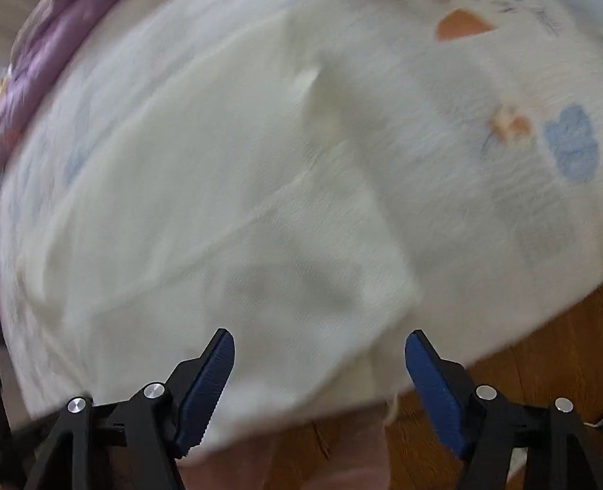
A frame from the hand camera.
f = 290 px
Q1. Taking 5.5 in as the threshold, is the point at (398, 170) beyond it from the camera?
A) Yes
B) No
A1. A) Yes

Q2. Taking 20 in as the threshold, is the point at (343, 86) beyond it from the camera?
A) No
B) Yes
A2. A) No

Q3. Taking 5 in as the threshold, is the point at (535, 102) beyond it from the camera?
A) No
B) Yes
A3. B) Yes

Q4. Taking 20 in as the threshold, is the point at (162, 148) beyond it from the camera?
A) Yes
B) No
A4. B) No

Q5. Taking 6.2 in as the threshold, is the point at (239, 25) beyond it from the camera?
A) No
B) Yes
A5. B) Yes

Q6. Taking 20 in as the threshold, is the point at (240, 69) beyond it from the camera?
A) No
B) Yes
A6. A) No

